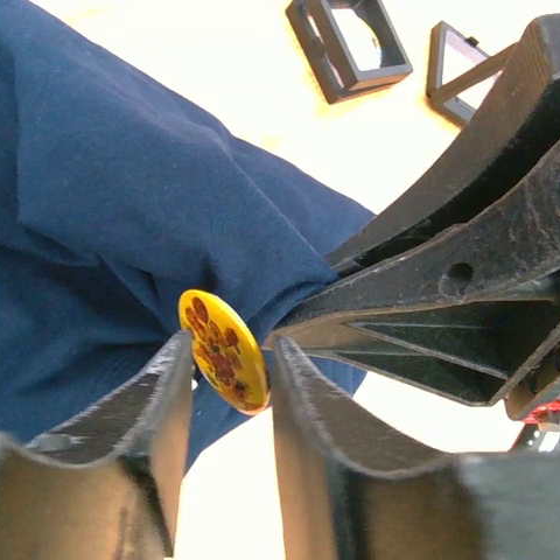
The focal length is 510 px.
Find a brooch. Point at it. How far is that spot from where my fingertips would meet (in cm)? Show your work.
Where the fingertips would meet: at (231, 343), depth ≈ 14.9 cm
Brooch: at (223, 352), depth ≈ 15.1 cm
Forward = object depth - fingertip depth = 15.1 - 14.9 = 0.2 cm
Right of the fingertips ≈ -0.3 cm
Down from the fingertips ≈ 0.3 cm
Straight-line distance = √(forward² + right² + down²) = √(0.2² + (-0.3)² + 0.3²) = 0.5 cm
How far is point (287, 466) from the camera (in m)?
0.096
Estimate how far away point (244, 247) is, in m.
0.154
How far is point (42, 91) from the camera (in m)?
0.171
